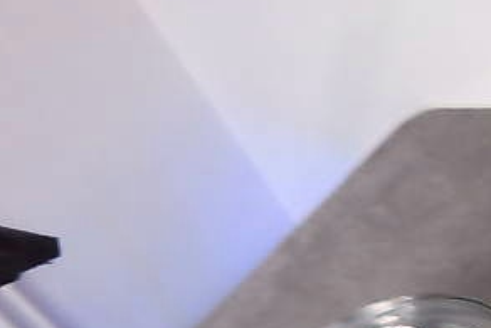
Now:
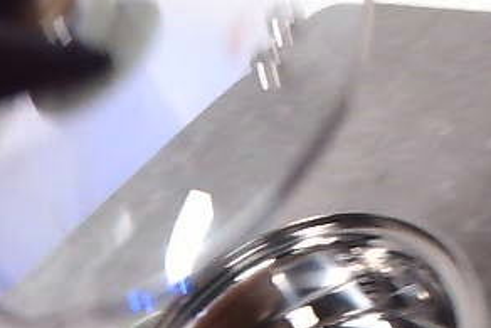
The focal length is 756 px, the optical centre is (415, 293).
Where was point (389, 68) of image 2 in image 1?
[475, 166]
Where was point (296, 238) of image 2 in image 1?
[380, 322]
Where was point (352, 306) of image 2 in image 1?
out of view
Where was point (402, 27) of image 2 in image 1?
[488, 129]
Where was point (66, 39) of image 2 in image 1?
moved
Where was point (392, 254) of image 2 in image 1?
out of view
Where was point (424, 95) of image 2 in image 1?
out of view
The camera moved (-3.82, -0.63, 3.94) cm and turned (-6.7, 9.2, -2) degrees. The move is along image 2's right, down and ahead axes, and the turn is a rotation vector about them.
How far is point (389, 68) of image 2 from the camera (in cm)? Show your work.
Same point in image 1: (475, 166)
Lens distortion: small
Without the rotation = (475, 166) rotated by (6.7, -9.2, 2) degrees = (359, 73)
Disparity in x = 359 − 389 = -30 px
Pixels from centre = 359 − 415 = -56 px
Depth = (focal length × move right − pixels from centre × move ahead) / disparity = (756 × (-3.82) − (-56) × 3.94) / (-30) = (-2887.92 − (-220.64)) / (-30) = -2667.28 / (-30) = 88.9 cm
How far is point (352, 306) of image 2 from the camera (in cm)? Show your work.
Same point in image 1: out of view, so can't triangulate
Depth by eye ≈ 54.6 cm
